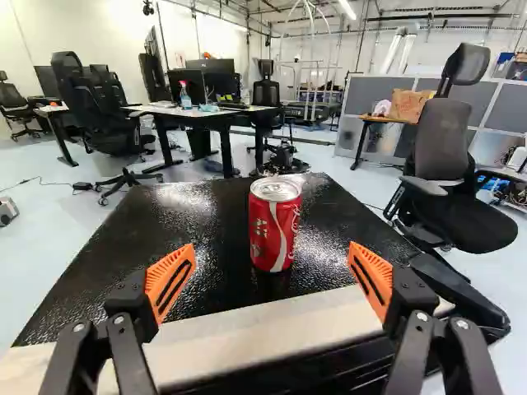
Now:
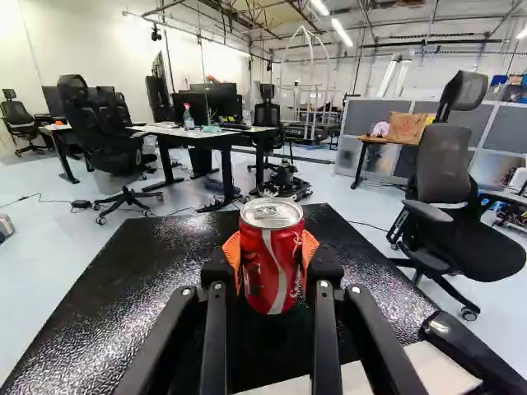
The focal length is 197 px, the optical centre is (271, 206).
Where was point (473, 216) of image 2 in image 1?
[470, 195]
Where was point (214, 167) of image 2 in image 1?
[213, 149]
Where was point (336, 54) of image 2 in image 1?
[338, 28]
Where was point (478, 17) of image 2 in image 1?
out of view
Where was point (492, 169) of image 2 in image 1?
[492, 148]
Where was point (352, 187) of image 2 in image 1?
[352, 168]
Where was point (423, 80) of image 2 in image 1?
[429, 56]
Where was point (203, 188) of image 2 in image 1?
[203, 169]
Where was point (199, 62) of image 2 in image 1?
[195, 37]
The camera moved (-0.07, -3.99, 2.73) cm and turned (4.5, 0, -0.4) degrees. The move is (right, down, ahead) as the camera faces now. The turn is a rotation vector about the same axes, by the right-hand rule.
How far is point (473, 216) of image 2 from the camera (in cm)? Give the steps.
Same point in image 1: (470, 195)
Lens distortion: small
With the camera's turn undone = (470, 195) rotated by (-4.5, 0, 0.4) degrees = (470, 212)
Shift in y = 212 - 216 = -4 px, too small to triangulate
Depth by eye ≈ 116.7 cm
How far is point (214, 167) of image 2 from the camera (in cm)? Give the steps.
Same point in image 1: (213, 149)
Lens distortion: small
With the camera's turn undone = (213, 149) rotated by (-4.5, 0, 0.4) degrees = (214, 165)
Shift in y = 165 - 167 = -2 px, too small to triangulate
Depth by eye ≈ 359.6 cm
